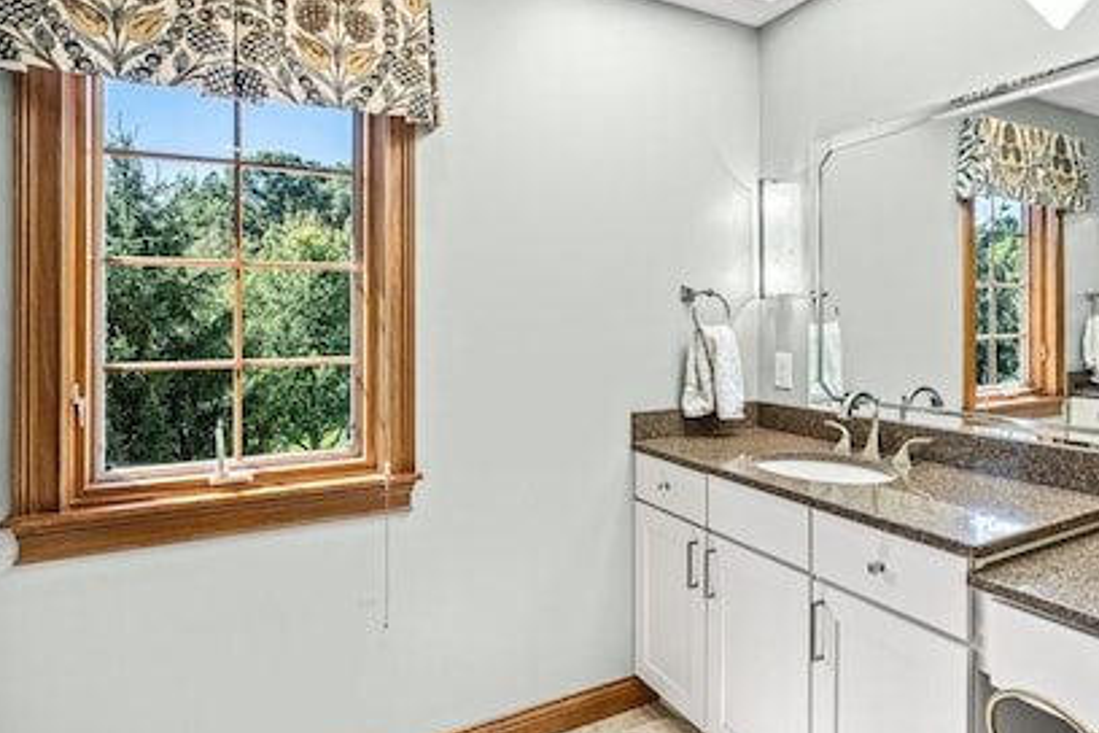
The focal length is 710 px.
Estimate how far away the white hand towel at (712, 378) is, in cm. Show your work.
Edge pixels: (720, 323), (720, 420)
True span ≈ 33.0 cm
Apparent span = 420 − 323 = 97 px
Distance = focal length × true span / apparent span = 710 × 33.0 / 97 = 241.5 cm
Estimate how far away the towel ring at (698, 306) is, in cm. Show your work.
Edge pixels: (683, 307), (731, 307)
True span ≈ 16.8 cm
Apparent span = 731 − 683 = 48 px
Distance = focal length × true span / apparent span = 710 × 16.8 / 48 = 248.5 cm
